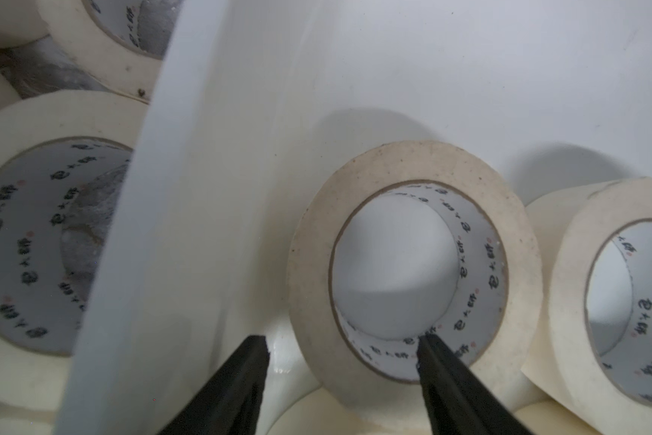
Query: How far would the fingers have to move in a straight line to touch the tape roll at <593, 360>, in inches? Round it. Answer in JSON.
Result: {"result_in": 5}
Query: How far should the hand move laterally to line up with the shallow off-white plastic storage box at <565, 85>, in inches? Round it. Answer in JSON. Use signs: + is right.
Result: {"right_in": 6}
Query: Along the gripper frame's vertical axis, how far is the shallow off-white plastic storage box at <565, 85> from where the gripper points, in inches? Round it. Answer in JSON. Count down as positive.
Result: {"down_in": -3}
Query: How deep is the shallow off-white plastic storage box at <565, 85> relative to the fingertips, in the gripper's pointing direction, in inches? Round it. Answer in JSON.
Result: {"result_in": 5}
